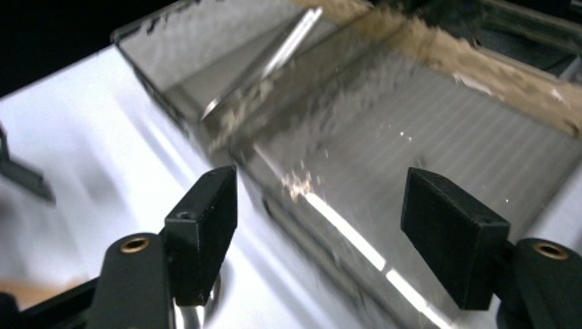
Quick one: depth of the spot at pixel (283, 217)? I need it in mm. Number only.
166
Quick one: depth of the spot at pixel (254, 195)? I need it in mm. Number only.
201
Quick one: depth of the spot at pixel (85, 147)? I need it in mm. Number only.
305
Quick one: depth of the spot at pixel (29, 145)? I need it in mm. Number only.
314
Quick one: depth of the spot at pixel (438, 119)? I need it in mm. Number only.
280
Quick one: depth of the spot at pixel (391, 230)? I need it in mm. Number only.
225
